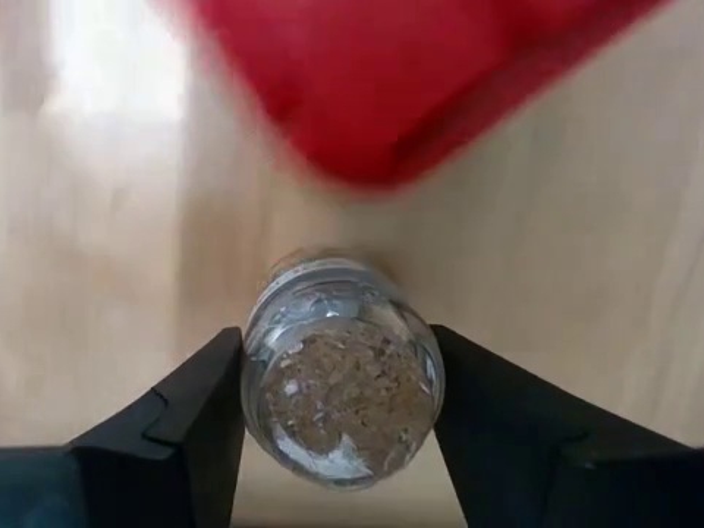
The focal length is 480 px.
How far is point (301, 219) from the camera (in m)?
0.127
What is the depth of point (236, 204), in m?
0.126
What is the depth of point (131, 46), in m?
0.116
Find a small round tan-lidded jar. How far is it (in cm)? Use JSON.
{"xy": [343, 365], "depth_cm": 8.0}
